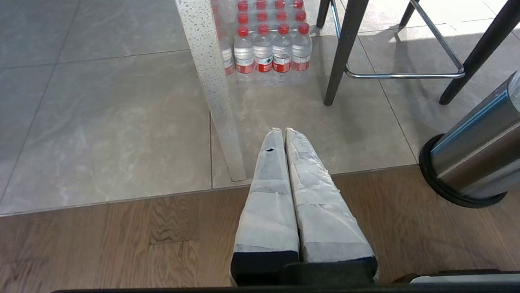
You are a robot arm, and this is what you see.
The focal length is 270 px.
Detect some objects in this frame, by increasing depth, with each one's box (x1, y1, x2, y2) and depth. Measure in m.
1. metal trash can: [419, 72, 520, 208], 0.608 m
2. clear plastic water bottle: [273, 24, 291, 82], 0.812 m
3. clear plastic water bottle: [234, 26, 254, 82], 0.813 m
4. clear plastic water bottle: [276, 10, 287, 23], 0.821 m
5. clear plastic water bottle: [291, 23, 312, 83], 0.821 m
6. clear plastic water bottle: [257, 11, 268, 23], 0.823 m
7. clear plastic water bottle: [237, 12, 249, 26], 0.823 m
8. clear plastic water bottle: [295, 10, 306, 22], 0.825 m
9. clear plastic water bottle: [254, 24, 273, 85], 0.831 m
10. dark bar stool: [316, 0, 520, 106], 0.834 m

